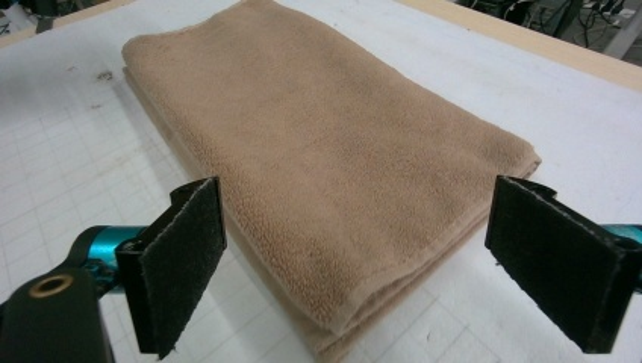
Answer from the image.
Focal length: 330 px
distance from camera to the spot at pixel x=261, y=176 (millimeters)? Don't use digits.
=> one hundred ninety-one millimetres
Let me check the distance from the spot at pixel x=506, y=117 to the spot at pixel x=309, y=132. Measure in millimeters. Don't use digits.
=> one hundred sixty-one millimetres
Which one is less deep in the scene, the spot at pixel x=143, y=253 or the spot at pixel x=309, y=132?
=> the spot at pixel x=143, y=253
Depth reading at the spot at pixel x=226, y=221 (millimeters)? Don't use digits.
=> two hundred fourteen millimetres
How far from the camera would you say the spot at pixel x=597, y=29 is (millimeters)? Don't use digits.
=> one thousand four hundred eighty-six millimetres
